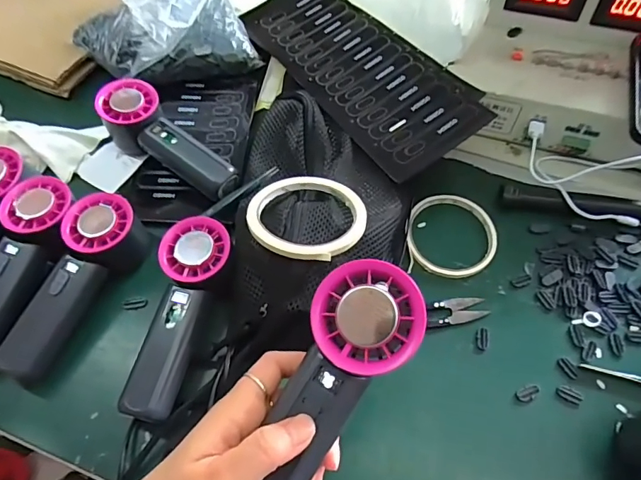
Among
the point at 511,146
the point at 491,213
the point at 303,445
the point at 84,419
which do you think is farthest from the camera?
the point at 511,146

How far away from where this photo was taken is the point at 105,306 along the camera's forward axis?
398 millimetres

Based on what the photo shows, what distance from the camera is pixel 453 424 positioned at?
13.86 inches

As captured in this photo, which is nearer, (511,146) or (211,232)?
(211,232)

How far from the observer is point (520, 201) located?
441 mm

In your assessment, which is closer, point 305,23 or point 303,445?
point 303,445

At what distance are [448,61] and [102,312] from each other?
410mm

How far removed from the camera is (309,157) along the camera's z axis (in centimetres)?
44.2

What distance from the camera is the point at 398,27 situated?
502 mm

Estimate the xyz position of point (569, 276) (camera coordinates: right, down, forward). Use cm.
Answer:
(22.4, 3.2, 40.7)

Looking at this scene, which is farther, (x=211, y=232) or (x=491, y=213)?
(x=491, y=213)

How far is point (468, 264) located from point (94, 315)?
331mm

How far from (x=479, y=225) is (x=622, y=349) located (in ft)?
0.516

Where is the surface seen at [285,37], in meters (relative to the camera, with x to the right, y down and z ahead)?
(-0.040, -0.233, 0.528)

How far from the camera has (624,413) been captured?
13.66 inches

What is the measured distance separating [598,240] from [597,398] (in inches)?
5.87

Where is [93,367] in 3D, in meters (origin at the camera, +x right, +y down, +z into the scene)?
(-0.189, 0.106, 0.380)

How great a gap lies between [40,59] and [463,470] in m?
0.600

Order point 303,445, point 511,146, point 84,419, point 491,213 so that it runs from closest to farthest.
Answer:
point 303,445
point 84,419
point 491,213
point 511,146

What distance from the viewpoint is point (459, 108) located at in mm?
437

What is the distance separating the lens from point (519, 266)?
415mm

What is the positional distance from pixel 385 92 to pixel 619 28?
258 millimetres

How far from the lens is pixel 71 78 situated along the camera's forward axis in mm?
529
